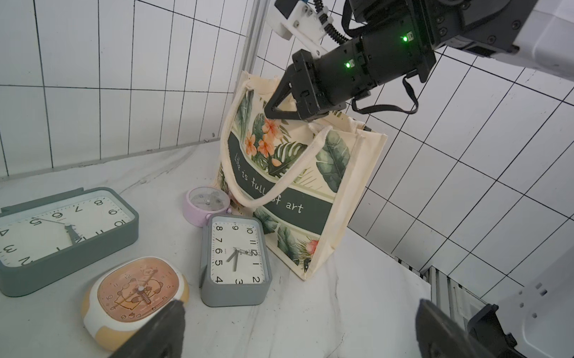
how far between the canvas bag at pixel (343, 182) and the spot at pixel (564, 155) 45.3 cm
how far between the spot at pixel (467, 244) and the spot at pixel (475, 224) 5.2 cm
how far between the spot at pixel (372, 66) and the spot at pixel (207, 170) 47.4 cm
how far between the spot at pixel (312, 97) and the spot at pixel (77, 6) 42.9 cm
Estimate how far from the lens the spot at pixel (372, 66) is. 23.9 cm
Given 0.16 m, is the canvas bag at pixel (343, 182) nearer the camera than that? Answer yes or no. no
